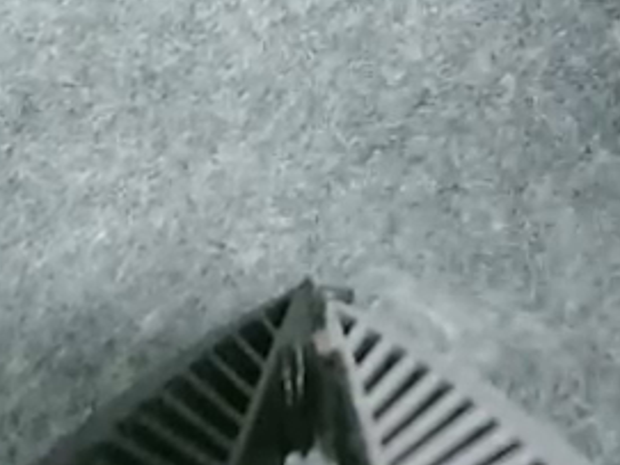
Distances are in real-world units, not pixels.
The distance of pixel 129,216 from pixel 428,88 is about 6 cm.
From the viewpoint of this photo, pixel 275,264 is 19 cm away.
Taking depth into account, pixel 275,264 and pixel 410,399 are 9 cm apart.
The distance from the camera to pixel 289,37 comes out to 21 cm.
From the lens, pixel 369,170 is about 19 cm away.
